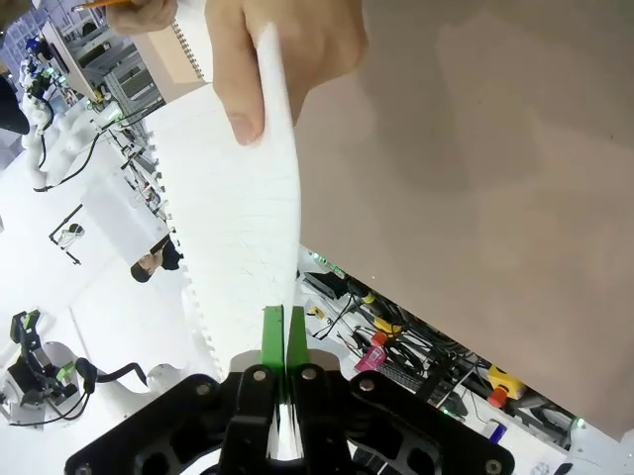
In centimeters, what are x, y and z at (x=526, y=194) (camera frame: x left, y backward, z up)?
(-15.0, -22.7, 3.7)

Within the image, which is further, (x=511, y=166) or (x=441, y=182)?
(x=441, y=182)

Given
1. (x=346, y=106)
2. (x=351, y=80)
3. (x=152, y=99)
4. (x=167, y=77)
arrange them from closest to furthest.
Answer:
1. (x=351, y=80)
2. (x=346, y=106)
3. (x=167, y=77)
4. (x=152, y=99)

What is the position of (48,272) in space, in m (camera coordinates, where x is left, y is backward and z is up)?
(2.192, -2.357, -0.215)

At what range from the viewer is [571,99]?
0.15 metres

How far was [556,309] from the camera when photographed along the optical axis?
28.0cm

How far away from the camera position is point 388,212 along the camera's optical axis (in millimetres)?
385

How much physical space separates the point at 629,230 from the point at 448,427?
0.20 m

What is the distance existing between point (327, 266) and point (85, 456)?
83.3cm

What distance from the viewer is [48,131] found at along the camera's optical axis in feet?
5.97

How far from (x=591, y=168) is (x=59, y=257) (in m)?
3.18

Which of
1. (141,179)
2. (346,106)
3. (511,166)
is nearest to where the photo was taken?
(511,166)

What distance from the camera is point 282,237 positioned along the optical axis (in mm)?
158

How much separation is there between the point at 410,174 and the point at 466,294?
16.4 cm

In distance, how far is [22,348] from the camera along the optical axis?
0.40 meters

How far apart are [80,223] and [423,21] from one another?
3019mm

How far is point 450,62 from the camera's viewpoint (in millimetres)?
197

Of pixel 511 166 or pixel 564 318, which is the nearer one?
pixel 511 166

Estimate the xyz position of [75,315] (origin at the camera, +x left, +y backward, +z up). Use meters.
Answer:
(1.981, -2.461, -0.566)

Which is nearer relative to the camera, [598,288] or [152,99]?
[598,288]

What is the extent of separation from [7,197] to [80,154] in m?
0.96

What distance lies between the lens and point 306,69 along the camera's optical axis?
0.461 feet

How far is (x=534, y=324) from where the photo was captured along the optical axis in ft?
1.06
